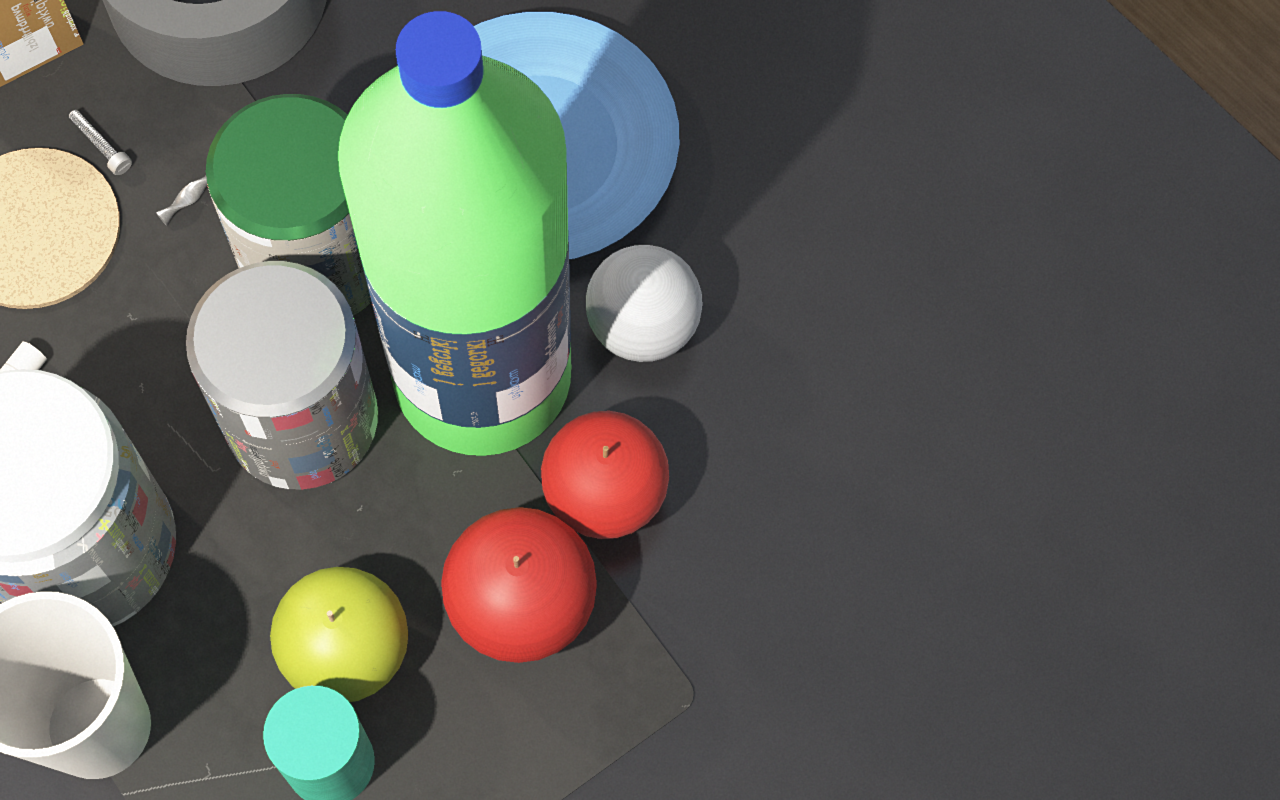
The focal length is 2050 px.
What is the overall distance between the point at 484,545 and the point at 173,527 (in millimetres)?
159

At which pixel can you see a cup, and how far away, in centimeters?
(67, 688), 94.3 centimeters

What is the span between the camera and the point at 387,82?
76.0 cm

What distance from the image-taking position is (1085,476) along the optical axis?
1000 millimetres

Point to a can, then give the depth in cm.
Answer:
(287,190), 92.1 cm

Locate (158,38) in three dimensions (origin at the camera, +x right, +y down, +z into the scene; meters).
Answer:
(-0.240, -0.180, 1.024)

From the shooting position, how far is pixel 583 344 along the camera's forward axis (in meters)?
1.018

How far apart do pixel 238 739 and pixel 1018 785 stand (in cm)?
36.0

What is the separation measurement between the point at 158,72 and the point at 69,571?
12.20 inches

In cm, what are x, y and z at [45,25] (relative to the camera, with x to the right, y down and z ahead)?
(-30.1, -18.9, 103.7)

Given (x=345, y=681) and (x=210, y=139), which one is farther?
(x=210, y=139)

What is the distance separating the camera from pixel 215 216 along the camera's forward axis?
1.036 metres

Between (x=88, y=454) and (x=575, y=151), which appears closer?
(x=88, y=454)

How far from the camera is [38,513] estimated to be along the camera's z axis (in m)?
0.846

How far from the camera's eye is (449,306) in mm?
823

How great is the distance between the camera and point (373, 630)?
35.81 inches

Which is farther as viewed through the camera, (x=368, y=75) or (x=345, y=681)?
(x=368, y=75)

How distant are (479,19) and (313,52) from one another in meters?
0.089

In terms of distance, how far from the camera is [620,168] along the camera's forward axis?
3.430 ft
